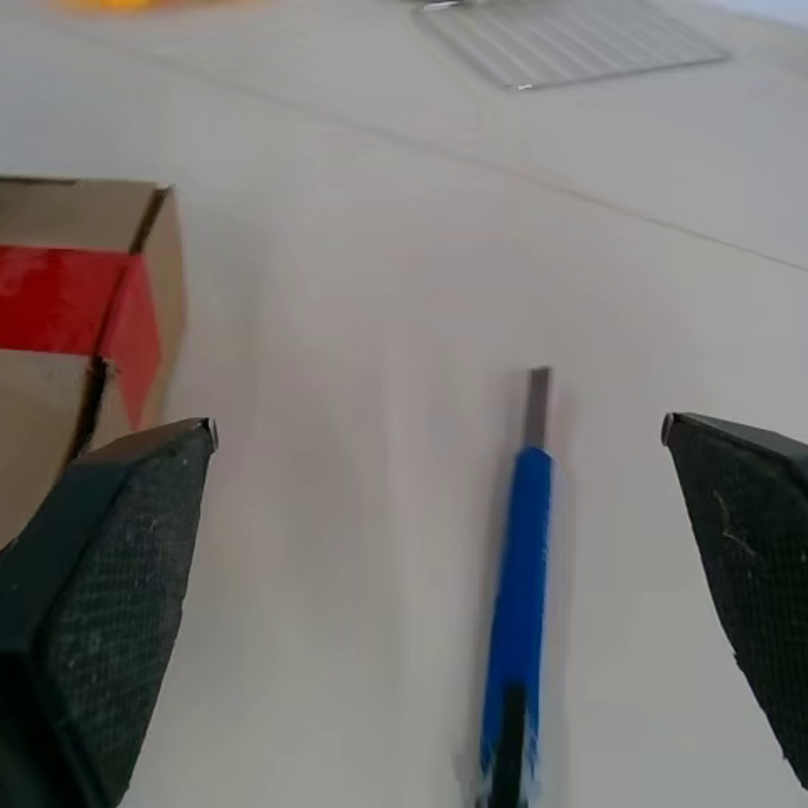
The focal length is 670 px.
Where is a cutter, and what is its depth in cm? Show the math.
Position in the image: (524, 558)
Edge pixels: (496, 586), (547, 589)
Apparent size = √((547 - 496)² + (589 - 586)²) = 51 px
Actual size ≈ 1.5 cm
Depth = focal length · actual size / apparent size = 670 · 1.5 / 51 = 19.7 cm
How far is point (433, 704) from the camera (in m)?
0.187
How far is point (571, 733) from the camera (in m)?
0.181
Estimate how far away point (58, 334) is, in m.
0.194
